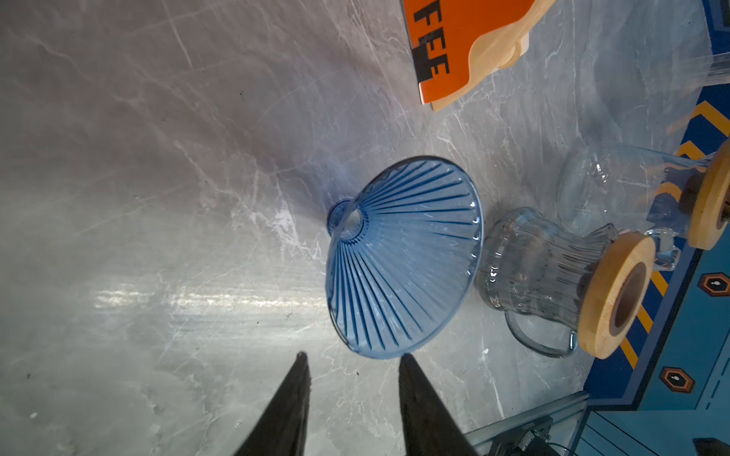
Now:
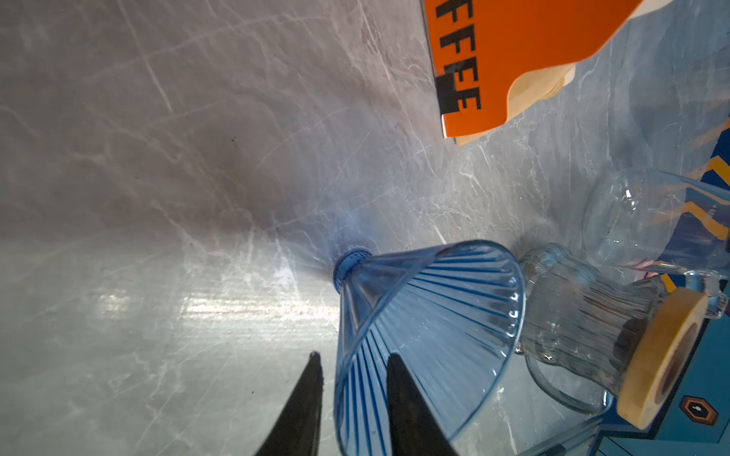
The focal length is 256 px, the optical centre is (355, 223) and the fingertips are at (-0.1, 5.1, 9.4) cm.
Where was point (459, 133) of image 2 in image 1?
[433, 98]
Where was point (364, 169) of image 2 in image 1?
[351, 127]
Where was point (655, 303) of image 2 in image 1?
[607, 246]
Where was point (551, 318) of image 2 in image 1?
[523, 271]
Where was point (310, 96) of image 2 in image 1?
[304, 60]
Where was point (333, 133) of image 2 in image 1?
[324, 93]
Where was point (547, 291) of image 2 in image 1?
[520, 247]
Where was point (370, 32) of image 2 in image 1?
[354, 7]
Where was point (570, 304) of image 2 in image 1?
[539, 257]
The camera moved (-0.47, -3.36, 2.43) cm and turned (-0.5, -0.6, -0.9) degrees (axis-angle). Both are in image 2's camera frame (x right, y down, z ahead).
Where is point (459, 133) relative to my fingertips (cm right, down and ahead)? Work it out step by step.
Same point in image 1: (433, 98)
Lens distortion: small, but non-square pixels can throw off triangulation
Depth by eye ~ 16.3 cm
Right of the camera ~ 6.6 cm
Down from the camera ~ -5.4 cm
Offset = (right, down, depth) - fingertips = (6.6, -5.4, 16.3) - (-0.1, 5.1, 9.4) = (6.7, -10.5, 6.9) cm
Between the fingers? no
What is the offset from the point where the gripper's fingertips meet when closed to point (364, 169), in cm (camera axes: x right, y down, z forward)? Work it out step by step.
Same point in image 1: (351, 127)
Lens distortion: small, but non-square pixels can throw off triangulation
Depth by eye ~ 15.2 cm
Right of the camera ~ 0.5 cm
Down from the camera ~ -3.0 cm
Offset = (right, down, depth) - fingertips = (0.5, -3.0, 15.2) - (-0.1, 5.1, 9.4) = (0.6, -8.1, 5.8) cm
Between the fingers? no
